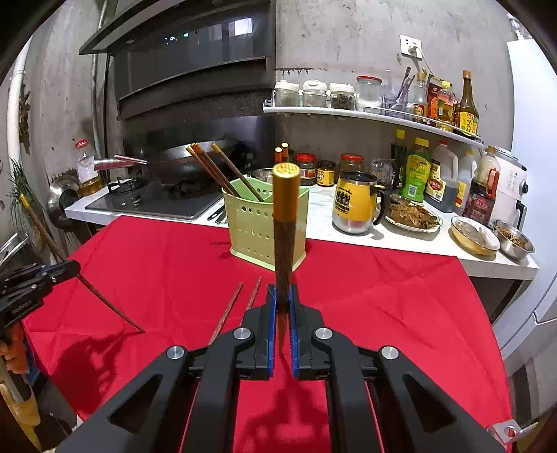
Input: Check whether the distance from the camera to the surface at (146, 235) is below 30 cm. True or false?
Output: False.
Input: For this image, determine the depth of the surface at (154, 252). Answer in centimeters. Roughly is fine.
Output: 42 cm.
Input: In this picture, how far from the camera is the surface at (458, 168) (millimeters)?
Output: 549 mm.
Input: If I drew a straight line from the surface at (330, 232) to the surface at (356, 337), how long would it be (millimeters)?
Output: 279 mm.
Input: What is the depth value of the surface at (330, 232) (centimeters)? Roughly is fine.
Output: 49 cm.
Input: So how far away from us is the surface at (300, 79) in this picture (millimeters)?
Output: 629 mm.
